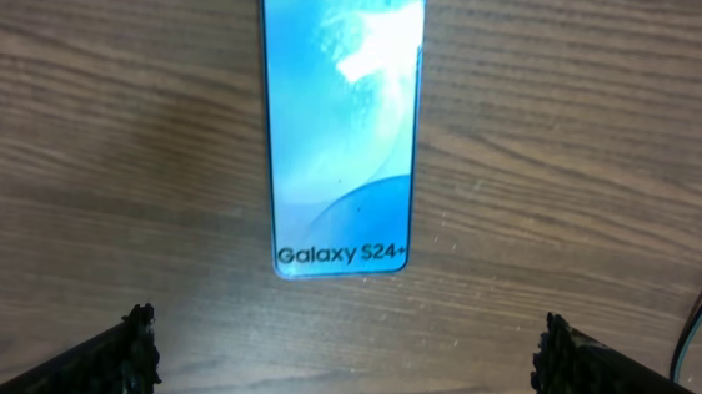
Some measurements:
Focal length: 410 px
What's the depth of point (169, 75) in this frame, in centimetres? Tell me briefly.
Point (169, 75) sits about 19.2 centimeters away.
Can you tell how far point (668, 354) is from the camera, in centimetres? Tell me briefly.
Roughly 29.1 centimeters.
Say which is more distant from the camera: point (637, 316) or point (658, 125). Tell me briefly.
My answer is point (637, 316).
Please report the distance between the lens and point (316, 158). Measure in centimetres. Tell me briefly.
Point (316, 158) sits about 20.5 centimeters away.
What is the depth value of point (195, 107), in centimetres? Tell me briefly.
Depth: 19.7 centimeters.
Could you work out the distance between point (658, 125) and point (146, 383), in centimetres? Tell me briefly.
Somewhere around 28.0 centimeters.
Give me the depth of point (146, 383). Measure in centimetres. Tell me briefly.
Estimated at 9.3 centimeters.
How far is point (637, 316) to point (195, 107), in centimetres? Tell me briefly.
Just about 31.1 centimeters.
